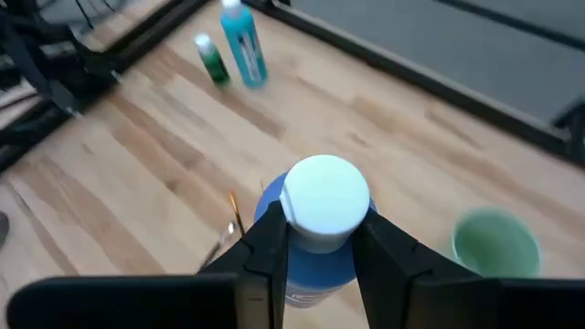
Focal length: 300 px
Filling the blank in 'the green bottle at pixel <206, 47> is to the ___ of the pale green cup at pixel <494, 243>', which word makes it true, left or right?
Left.

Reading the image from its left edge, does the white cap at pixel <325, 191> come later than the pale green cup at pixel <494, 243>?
No.

